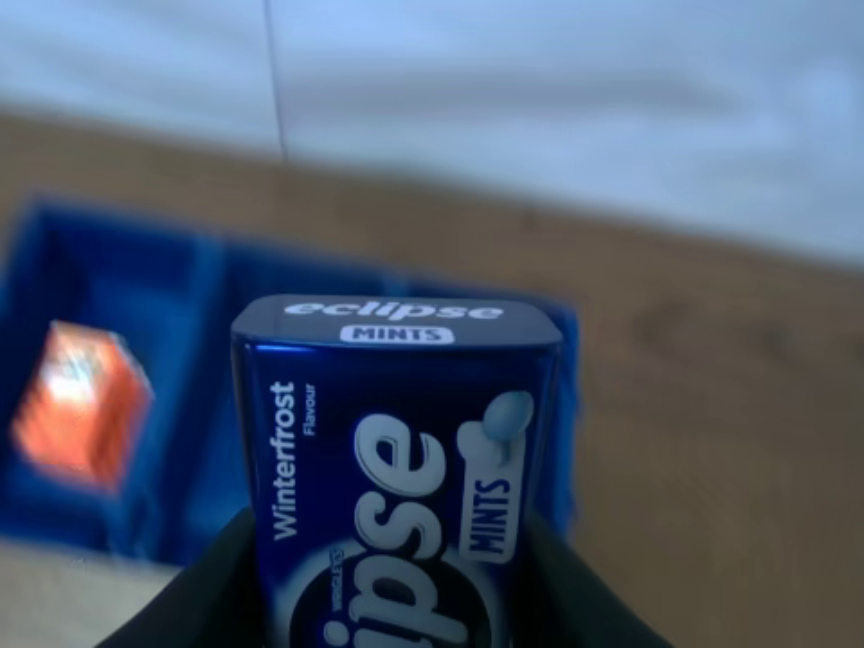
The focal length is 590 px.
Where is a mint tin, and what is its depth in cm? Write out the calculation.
Location: (402, 470)
Edge pixels: (249, 471), (537, 471)
Size in the image = 537 - 249 = 288 px
Actual size ~ 3.4 cm
Distance from the camera = focal length * actual size / size in the image = 590 * 3.4 / 288 = 7.0 cm
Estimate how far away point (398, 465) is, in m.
0.068
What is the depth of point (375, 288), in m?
0.316
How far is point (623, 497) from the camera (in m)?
0.365
